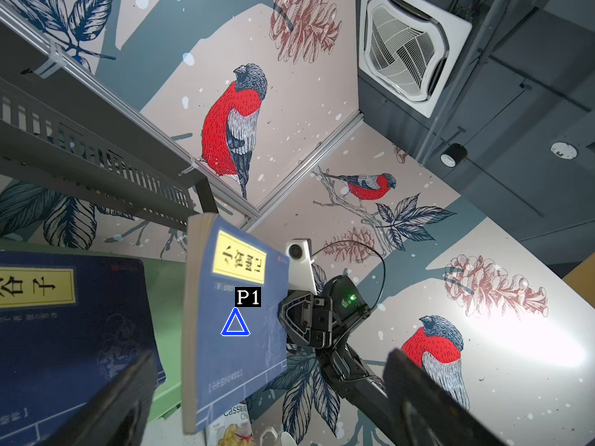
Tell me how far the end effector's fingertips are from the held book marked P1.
about 11.3cm
